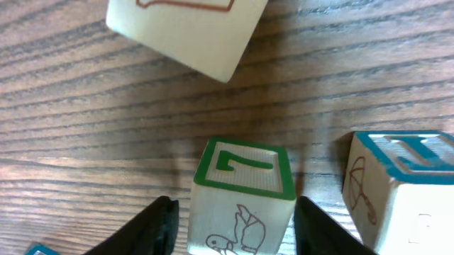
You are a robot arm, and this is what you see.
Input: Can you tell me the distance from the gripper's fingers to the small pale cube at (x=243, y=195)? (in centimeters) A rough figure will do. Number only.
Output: 3
